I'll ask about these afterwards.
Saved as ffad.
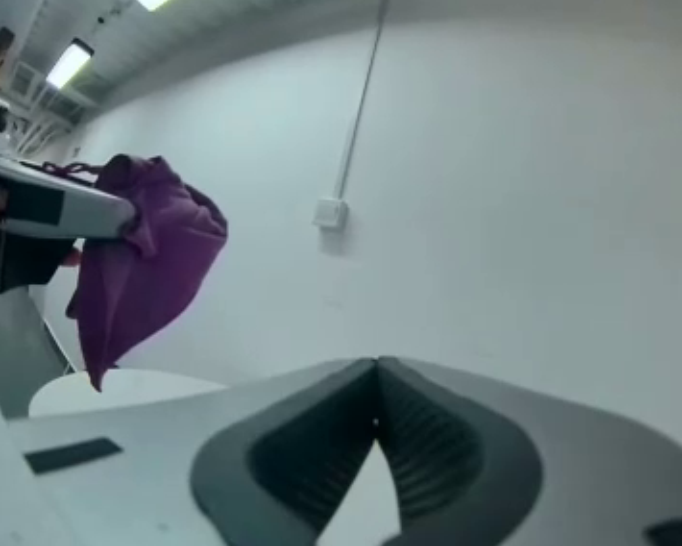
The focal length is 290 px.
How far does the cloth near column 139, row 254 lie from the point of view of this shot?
17.2 centimeters
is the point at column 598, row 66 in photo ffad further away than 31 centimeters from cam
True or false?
true
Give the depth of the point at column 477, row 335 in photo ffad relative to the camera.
67.2 centimeters
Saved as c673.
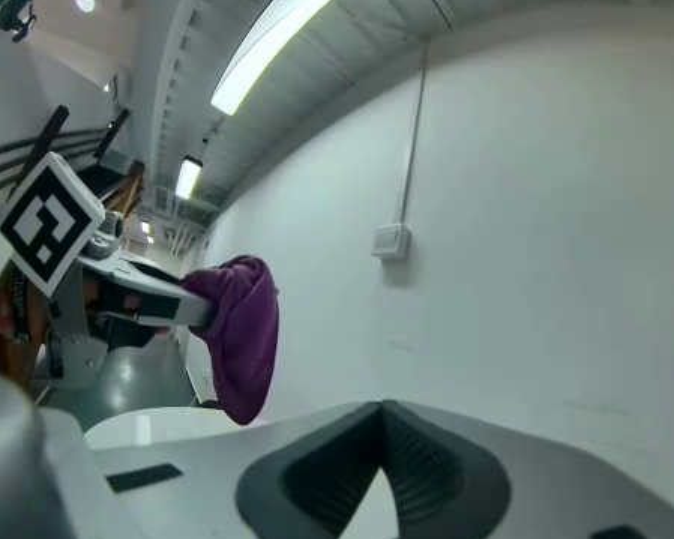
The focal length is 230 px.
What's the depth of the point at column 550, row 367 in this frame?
26.0 centimeters
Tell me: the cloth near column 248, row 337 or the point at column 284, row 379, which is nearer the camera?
the cloth near column 248, row 337
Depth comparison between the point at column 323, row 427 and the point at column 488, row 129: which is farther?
the point at column 488, row 129
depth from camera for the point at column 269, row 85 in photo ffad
115.4 centimeters
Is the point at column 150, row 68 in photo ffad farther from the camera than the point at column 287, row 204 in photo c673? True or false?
true
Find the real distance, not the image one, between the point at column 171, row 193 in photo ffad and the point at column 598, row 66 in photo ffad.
112.1 centimeters
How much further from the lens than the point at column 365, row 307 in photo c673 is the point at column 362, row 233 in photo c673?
10.6 centimeters
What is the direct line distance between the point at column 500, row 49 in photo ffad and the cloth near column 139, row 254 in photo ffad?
110.4 centimeters
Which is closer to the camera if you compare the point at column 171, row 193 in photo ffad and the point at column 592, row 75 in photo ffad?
the point at column 171, row 193 in photo ffad
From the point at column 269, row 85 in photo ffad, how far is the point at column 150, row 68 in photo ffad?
192.6 centimeters
